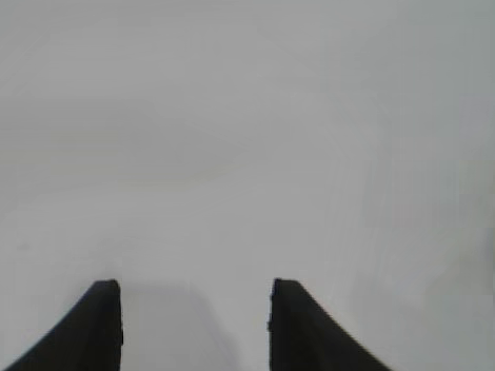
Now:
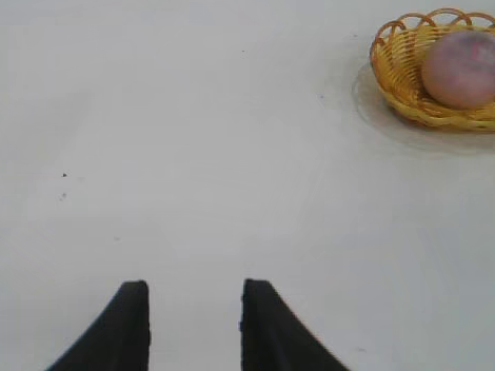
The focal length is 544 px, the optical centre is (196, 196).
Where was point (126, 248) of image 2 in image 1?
out of view
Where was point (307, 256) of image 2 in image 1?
out of view
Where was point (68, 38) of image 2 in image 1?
[127, 105]
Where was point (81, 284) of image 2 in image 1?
out of view
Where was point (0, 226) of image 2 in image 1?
out of view
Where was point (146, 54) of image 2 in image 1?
[238, 143]
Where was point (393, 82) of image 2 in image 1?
out of view
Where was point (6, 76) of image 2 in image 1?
[45, 176]
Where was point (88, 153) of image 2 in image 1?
[161, 331]
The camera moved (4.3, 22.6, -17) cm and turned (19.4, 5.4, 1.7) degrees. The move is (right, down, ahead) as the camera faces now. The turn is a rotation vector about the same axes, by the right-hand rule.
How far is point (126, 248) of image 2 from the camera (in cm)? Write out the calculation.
In image 1: out of view, so can't triangulate
Depth by eye ≈ 40.0 cm
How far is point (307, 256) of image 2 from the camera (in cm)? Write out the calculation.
In image 1: out of view, so can't triangulate
Depth by eye ≈ 39.0 cm
